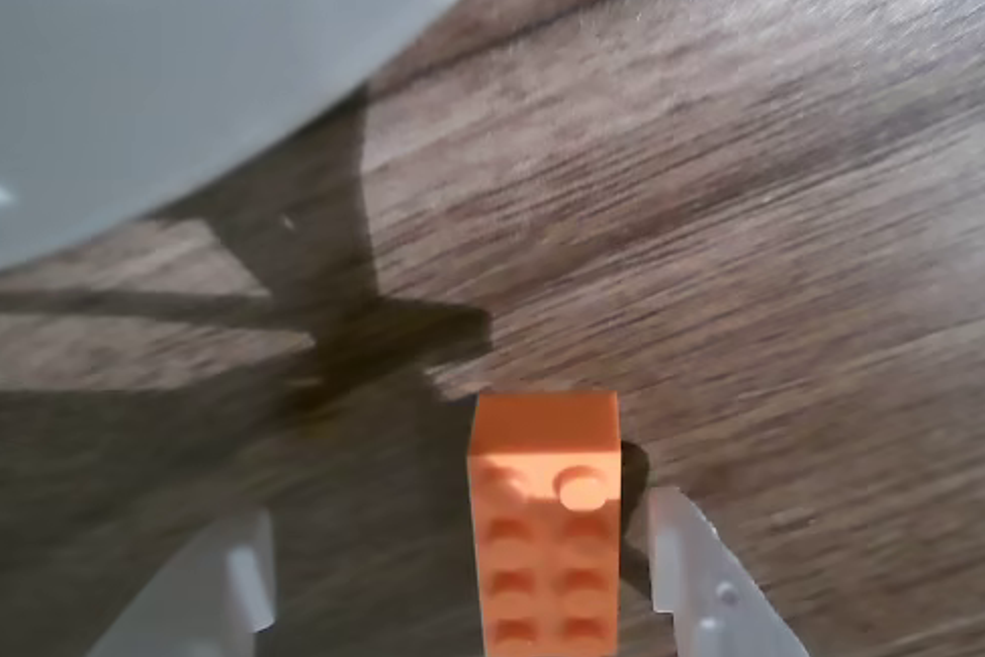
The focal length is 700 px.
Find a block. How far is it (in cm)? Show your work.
Location: (543, 449)
Edges: (474, 528), (617, 528)
Apparent span = 617 − 474 = 143 px
Real span ≈ 1.9 cm
Distance from the camera = focal length × real span / apparent span = 700 × 1.9 / 143 = 9.3 cm
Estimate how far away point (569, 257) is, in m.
0.088
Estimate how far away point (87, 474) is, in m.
0.100
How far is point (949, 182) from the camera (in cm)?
8.4
